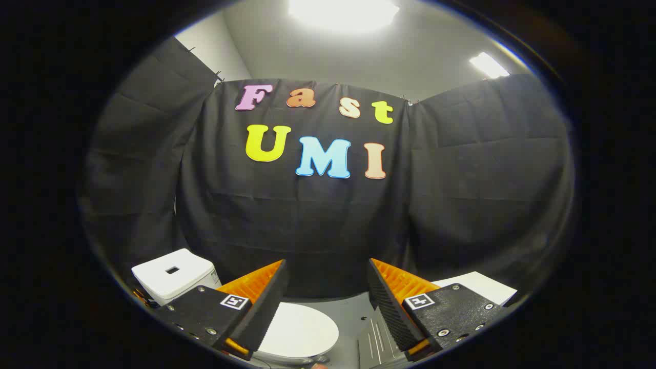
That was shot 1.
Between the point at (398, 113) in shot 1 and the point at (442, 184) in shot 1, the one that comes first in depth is the point at (442, 184) in shot 1.
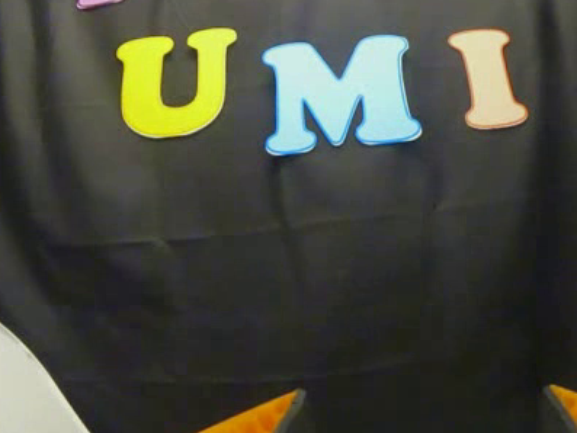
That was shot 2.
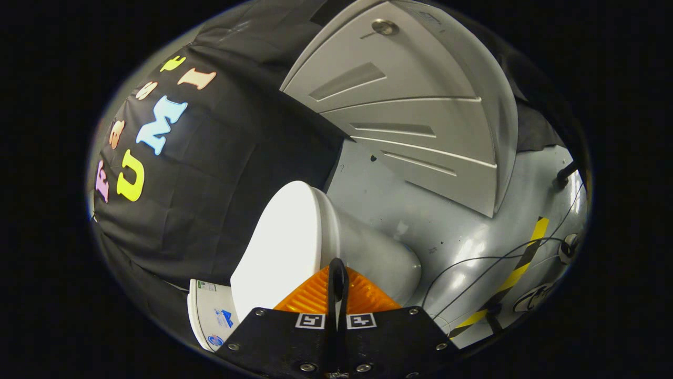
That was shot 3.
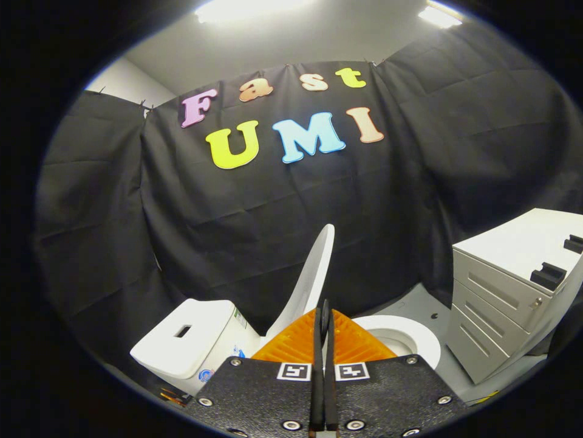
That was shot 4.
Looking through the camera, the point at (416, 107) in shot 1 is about 115.1 centimeters away.
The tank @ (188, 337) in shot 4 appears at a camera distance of 32.4 centimeters.
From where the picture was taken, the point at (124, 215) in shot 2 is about 114.1 centimeters away.
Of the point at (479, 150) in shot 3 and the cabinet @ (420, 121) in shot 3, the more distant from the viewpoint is the cabinet @ (420, 121) in shot 3.
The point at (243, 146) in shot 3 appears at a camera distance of 82.4 centimeters.
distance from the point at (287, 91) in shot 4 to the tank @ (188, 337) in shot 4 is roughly 150.8 centimeters
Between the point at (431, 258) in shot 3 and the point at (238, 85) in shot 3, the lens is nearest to the point at (431, 258) in shot 3.
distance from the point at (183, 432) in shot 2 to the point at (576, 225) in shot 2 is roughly 116.3 centimeters
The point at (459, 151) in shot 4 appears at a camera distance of 69.9 centimeters.
